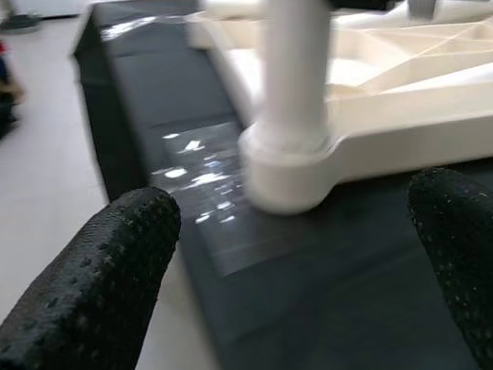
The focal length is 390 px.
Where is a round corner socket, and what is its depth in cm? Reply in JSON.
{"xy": [284, 184], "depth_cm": 22.0}
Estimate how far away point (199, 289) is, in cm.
18.4
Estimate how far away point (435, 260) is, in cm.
8.9
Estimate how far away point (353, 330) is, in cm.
16.2
